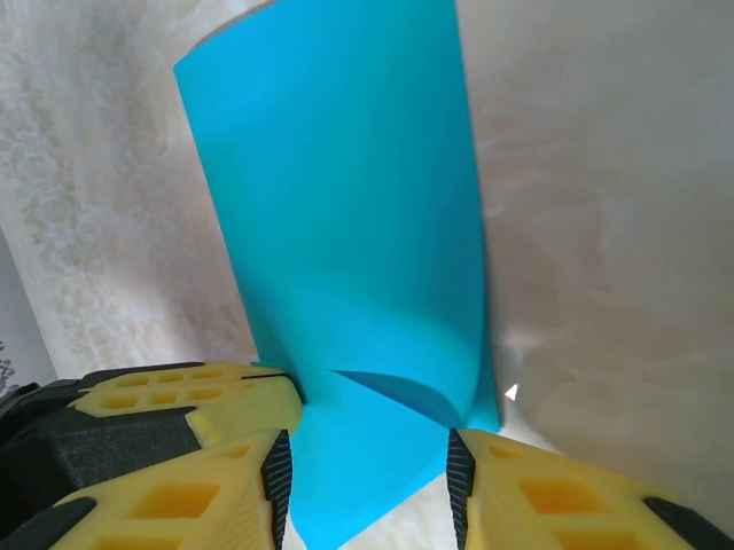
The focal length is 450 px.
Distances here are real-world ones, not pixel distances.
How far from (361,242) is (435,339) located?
3.0 centimetres

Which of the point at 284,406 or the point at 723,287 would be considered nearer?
the point at 723,287

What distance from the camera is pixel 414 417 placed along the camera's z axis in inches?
4.74

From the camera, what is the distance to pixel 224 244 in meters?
0.165

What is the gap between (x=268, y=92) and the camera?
121mm

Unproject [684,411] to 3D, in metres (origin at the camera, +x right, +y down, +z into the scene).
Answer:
(0.053, 0.022, 0.074)

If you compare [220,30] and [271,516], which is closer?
[271,516]

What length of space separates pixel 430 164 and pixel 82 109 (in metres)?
0.212

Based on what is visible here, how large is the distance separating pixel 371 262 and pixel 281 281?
4.1 centimetres

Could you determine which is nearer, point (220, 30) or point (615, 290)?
point (615, 290)

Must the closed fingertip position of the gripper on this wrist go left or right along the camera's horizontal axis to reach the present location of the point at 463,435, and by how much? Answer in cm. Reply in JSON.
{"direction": "right", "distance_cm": 1.7}

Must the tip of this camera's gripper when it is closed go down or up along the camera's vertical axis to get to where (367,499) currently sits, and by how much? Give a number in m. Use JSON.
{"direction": "down", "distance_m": 0.036}

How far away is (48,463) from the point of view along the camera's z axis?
0.379 ft

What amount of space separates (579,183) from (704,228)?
0.019 meters

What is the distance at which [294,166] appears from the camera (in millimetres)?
123

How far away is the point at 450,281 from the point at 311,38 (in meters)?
0.065

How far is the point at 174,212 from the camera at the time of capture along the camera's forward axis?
18.5cm

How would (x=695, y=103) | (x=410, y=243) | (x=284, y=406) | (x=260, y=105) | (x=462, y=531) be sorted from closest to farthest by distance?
(x=695, y=103)
(x=462, y=531)
(x=410, y=243)
(x=260, y=105)
(x=284, y=406)

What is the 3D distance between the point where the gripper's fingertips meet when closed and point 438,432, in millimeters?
29

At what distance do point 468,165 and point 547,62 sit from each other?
22 mm

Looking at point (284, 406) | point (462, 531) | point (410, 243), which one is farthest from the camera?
point (284, 406)

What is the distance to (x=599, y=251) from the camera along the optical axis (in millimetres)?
76

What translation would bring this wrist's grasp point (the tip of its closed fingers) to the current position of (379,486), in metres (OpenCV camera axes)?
(0.003, 0.029, 0.048)

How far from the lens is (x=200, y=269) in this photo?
0.185 m

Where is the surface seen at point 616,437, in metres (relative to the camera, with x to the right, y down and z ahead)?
(0.047, 0.029, 0.083)

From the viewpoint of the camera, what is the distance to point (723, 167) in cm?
6.2

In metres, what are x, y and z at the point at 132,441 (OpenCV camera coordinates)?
(-0.062, 0.042, 0.117)
